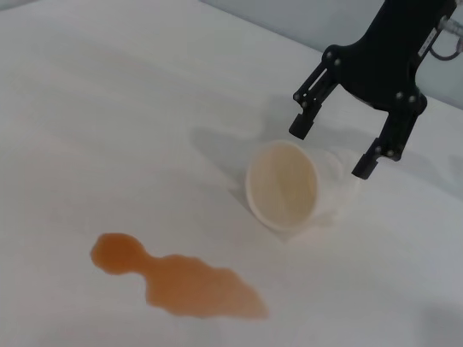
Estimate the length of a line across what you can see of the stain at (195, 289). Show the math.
Actual size ≈ 12.3 cm
Edge pixels: (91, 254), (267, 314)
Size in pixels = √((267 − 91)² + (314 − 254)²) = 186 px
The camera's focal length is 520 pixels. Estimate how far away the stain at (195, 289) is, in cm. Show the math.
Distance from the camera = focal length × actual size / size in pixels = 520 × 12.3 / 186 = 34.4 cm
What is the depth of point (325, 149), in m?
0.570
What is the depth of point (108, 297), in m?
0.320
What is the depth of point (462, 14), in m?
0.758
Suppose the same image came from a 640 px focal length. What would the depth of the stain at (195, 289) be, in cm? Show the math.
Distance from the camera = focal length × actual size / size in pixels = 640 × 12.3 / 186 = 42.3 cm
